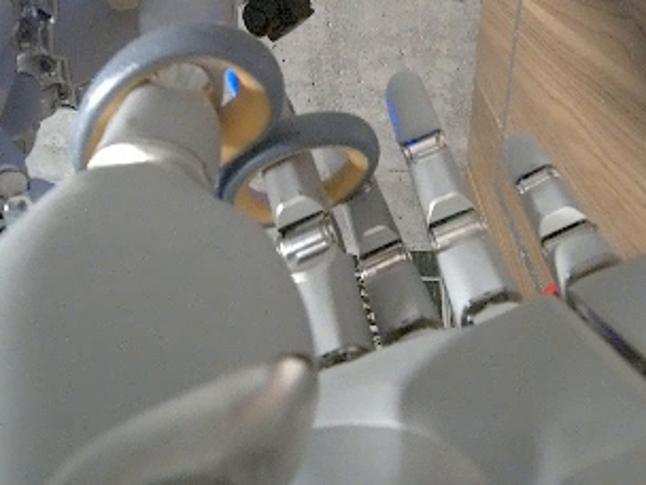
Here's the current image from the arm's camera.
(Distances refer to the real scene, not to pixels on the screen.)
Based on this photo, what's the distance between the spot at (557, 35) and the spot at (62, 28)? 46.1 cm
What's the straight distance from the spot at (1, 194) over to the spot at (56, 3)? 6.8 cm
what depth is the spot at (557, 35) at 46.7 cm
how far away is the spot at (368, 5) from the camera in this shot 80.6 cm
Please determine whether the spot at (56, 3) is closer to the camera than the spot at (347, 60). Yes
What's the depth to the spot at (1, 194)? 17.0 cm
Camera distance of the spot at (62, 28)? 18.9 cm
Give me the range from the camera to the spot at (572, 84). 43.4 cm
